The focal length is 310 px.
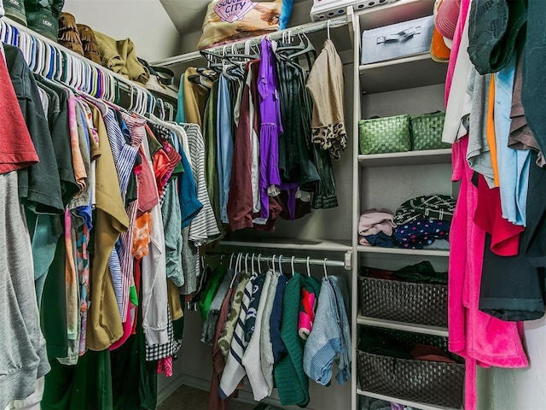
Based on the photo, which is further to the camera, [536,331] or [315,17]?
[315,17]

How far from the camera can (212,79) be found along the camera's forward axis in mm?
1604

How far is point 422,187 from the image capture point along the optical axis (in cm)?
161

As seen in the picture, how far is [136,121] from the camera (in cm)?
106

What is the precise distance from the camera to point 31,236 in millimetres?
780

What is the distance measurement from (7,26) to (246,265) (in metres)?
1.26

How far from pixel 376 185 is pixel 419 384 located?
0.95 m

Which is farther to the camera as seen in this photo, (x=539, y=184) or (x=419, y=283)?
(x=419, y=283)

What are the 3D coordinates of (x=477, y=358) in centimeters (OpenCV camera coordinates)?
(57, 42, 85)

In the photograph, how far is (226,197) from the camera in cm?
141

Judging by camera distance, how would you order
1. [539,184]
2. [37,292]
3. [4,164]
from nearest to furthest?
[539,184] → [4,164] → [37,292]

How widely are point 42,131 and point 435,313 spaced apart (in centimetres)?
148

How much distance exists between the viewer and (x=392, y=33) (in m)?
1.35

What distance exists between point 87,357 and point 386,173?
1570 millimetres

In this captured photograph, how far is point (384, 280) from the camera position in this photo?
1.33m

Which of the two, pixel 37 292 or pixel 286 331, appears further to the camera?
pixel 286 331

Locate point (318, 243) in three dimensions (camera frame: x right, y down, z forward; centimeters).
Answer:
(23, 20, 157)

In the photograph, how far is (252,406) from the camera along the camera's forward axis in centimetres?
182

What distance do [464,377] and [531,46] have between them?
1.25m

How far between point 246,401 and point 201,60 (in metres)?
2.04

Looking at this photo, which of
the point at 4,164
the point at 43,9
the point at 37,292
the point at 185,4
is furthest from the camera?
the point at 185,4

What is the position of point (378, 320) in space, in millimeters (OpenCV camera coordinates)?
(466, 512, 1356)

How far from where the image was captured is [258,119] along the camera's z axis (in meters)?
1.41
